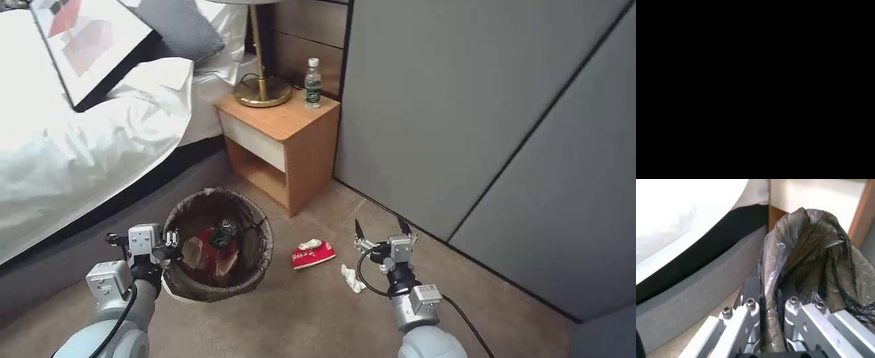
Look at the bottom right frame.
(1) What's the depth to the trash bin seen at (810,261)? In mm, please. Leave out the unit.
Solution: 163
(2) The spot at pixel (763,202) — depth? In mm, please. Leave out the unit.
Solution: 594
(3) Depth to the spot at pixel (744,245), please. In mm, please. Leave out the unit.
Solution: 621
(4) Which has the lower depth value, the spot at pixel (836,193) or the spot at pixel (721,252)?
Solution: spot at pixel (836,193)
(5) what depth is the spot at pixel (766,206) at
In mm, please. Leave out the unit.
Solution: 622
(6) the camera and the spot at pixel (659,279) less than 200 millimeters apart?
Solution: no
(7) The spot at pixel (864,194) is how far from the camera? In mm, please. Leave out the unit.
Solution: 322
